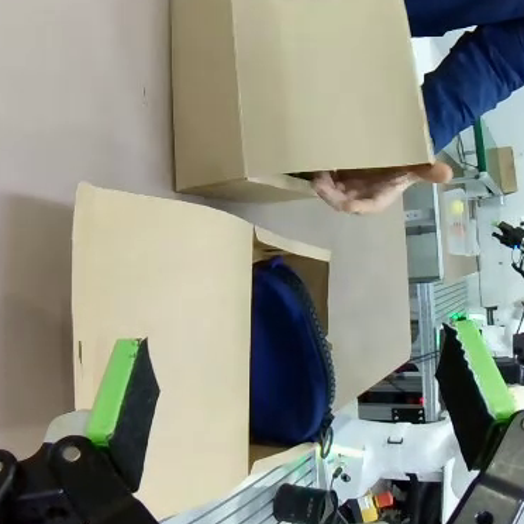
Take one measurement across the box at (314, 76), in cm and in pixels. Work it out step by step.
Actual size: about 25.4 cm
Opposite edges: (172, 81), (414, 73)
Size in pixels = sqrt((414 - 172)^2 + (81 - 73)^2) = 242 px
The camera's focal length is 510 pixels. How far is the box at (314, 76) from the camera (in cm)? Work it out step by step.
Depth = focal length * actual size / size in pixels = 510 * 25.4 / 242 = 53.5 cm
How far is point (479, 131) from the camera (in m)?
2.055
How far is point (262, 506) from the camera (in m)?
0.833
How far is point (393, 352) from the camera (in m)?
1.062
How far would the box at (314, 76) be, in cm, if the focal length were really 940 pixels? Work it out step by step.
Depth = focal length * actual size / size in pixels = 940 * 25.4 / 242 = 98.7 cm
